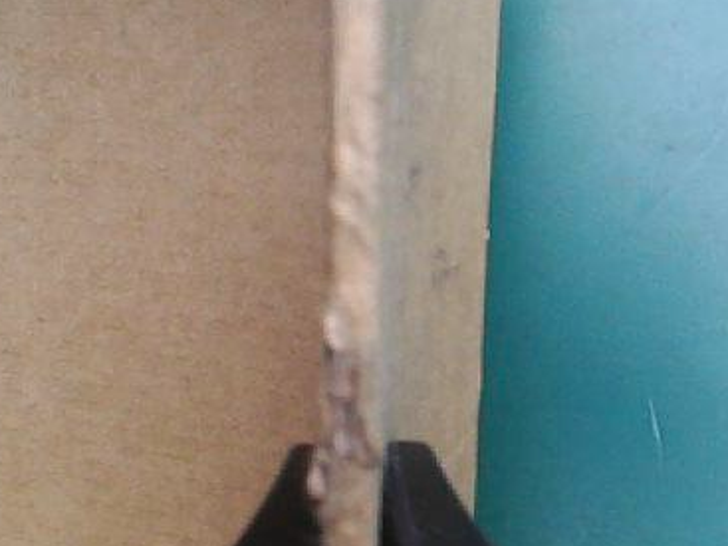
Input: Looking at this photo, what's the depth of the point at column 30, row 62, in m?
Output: 0.204 m.
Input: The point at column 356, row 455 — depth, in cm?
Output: 9.9 cm.
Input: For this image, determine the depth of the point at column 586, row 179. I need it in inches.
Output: 7.9 in.
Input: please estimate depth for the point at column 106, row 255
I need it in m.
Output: 0.207 m.
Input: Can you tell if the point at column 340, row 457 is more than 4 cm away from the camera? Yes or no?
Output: Yes.
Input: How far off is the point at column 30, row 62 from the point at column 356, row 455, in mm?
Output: 140 mm.
